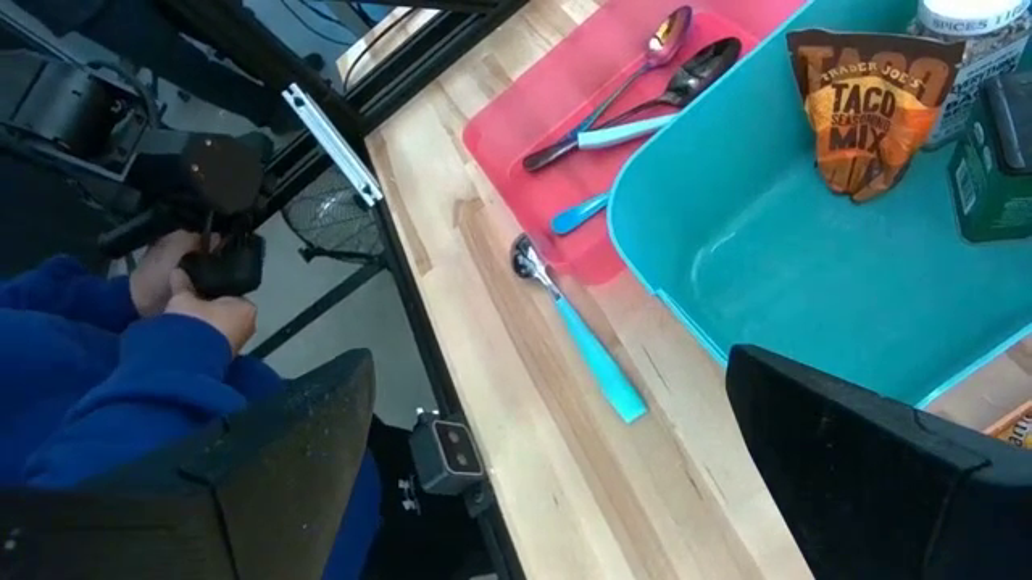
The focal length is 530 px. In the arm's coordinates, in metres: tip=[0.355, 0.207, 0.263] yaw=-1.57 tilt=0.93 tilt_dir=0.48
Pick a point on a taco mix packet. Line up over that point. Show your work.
Taco mix packet: pixel (863, 113)
Spot straight below the gripper: (765, 472)
Gap right in the image ≈ 0.097 m
Gap up in the image ≈ 0.188 m
Image right, in the arm's axes = (cos(yaw), sin(yaw)) = (cos(-1.57), sin(-1.57)) = (0.001, -1.000)
Image up, in the arm's axes = (-sin(yaw), cos(yaw)) = (1.000, 0.001)
Move = gap right × image right + gap up × image up = 0.097 × (0.001, -1.000) + 0.188 × (1.000, 0.001) = (0.188, -0.097) m
New position = tip + move = (0.355, 0.207) + (0.188, -0.097) = (0.543, 0.110) m
Length of the move = √(0.188² + (-0.097)²) = 0.212 m
Lined up before the move (within 0.02 m)? 0.212 ≥ 0.02, so no
